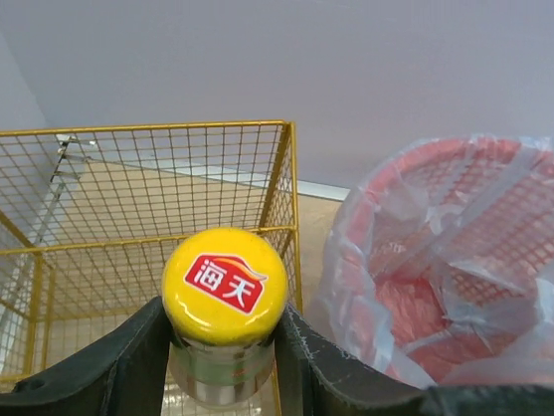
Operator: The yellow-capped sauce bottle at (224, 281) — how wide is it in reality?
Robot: Approximately 0.029 m
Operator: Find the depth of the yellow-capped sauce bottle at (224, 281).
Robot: Approximately 0.100 m
